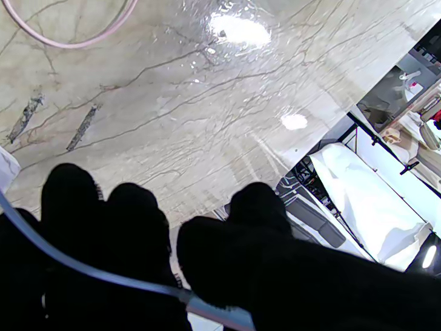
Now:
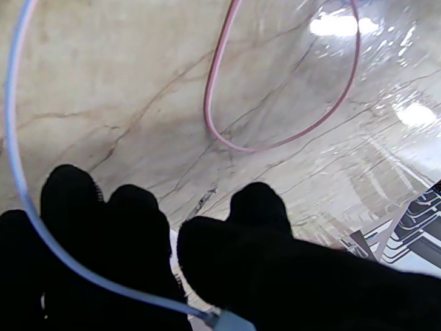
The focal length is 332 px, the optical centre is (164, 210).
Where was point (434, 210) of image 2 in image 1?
[294, 193]
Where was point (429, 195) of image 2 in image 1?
[291, 180]
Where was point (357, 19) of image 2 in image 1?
out of view
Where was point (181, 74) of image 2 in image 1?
out of view
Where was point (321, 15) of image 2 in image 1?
out of view
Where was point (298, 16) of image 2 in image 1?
out of view
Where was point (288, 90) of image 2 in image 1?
out of view
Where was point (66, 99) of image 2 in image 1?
out of view
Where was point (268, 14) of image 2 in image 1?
out of view
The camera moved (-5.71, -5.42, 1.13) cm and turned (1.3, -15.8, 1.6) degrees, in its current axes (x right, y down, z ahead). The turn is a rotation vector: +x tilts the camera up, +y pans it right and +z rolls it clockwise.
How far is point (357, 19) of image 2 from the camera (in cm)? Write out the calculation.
In image 1: out of view, so can't triangulate
Estimated depth ≈ 16.7 cm
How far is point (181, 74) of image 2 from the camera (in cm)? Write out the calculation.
In image 1: out of view, so can't triangulate
Estimated depth ≈ 13.6 cm
